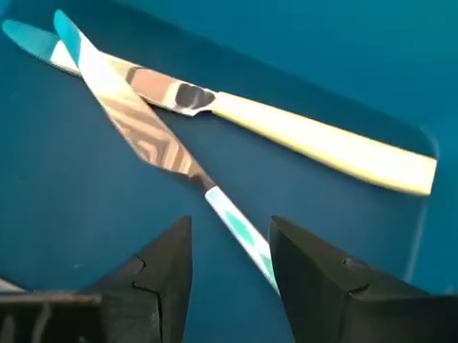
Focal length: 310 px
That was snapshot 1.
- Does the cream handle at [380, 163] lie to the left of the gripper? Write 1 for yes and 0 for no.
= 0
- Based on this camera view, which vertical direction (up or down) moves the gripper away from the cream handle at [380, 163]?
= down
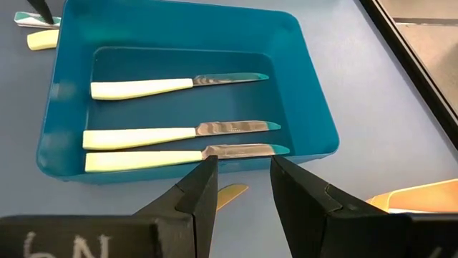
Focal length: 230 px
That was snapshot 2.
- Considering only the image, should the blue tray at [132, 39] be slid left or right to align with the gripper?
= right
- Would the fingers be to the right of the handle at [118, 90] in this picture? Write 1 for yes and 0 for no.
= 1
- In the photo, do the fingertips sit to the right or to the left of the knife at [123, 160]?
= right
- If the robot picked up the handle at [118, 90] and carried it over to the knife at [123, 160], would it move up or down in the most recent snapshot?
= down
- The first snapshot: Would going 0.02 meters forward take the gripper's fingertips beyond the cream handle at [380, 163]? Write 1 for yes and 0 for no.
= 0
